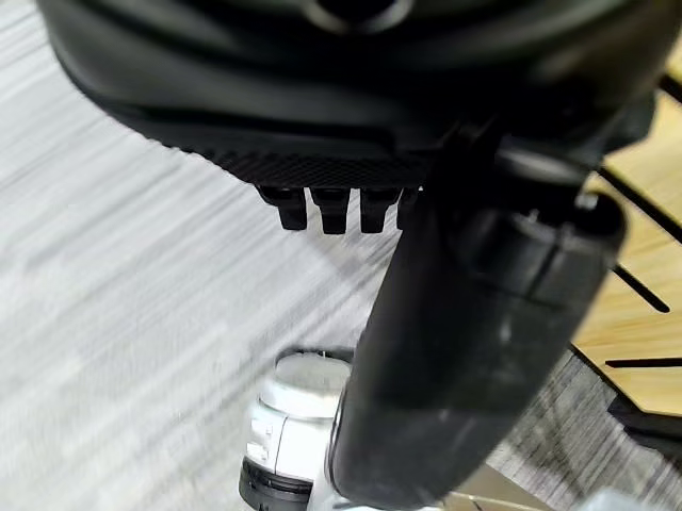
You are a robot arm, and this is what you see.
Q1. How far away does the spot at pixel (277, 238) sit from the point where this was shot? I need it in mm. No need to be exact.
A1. 668 mm

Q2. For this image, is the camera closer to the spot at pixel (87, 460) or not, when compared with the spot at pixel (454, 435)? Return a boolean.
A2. false

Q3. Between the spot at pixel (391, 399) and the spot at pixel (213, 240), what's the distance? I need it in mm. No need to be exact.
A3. 671 mm

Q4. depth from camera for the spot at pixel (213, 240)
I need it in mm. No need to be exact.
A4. 664 mm

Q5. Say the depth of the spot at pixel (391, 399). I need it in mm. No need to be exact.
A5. 73 mm

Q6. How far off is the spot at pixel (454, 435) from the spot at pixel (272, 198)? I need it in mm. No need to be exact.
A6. 104 mm

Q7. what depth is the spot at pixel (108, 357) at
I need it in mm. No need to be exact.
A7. 584 mm

